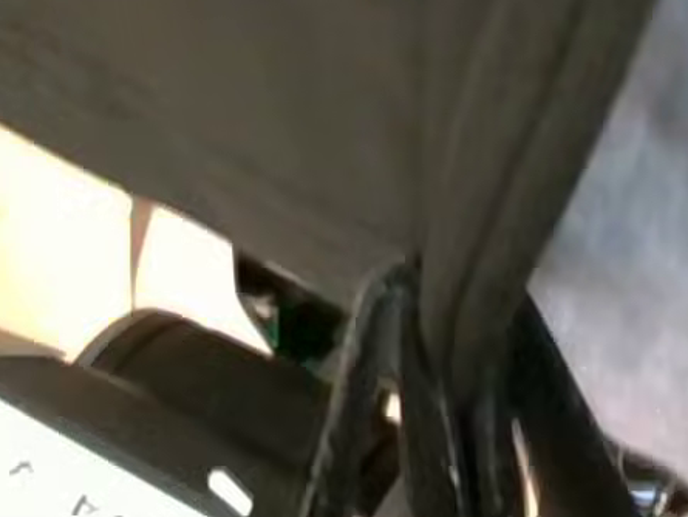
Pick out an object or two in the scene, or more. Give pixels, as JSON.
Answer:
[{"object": "hem", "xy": [78, 93]}]

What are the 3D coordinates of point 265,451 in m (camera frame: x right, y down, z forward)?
(-0.030, 0.074, 0.382)

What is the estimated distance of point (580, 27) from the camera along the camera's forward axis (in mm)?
111

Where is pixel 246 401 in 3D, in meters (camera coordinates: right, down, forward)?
(-0.041, 0.060, 0.416)

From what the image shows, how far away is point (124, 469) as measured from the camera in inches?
13.86

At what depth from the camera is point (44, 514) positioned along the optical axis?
329 millimetres

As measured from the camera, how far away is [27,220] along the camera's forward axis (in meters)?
1.37

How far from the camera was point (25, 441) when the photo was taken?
0.36 meters

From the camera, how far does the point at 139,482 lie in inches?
13.72

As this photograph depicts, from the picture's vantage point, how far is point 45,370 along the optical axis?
398 millimetres

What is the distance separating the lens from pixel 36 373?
15.52 inches
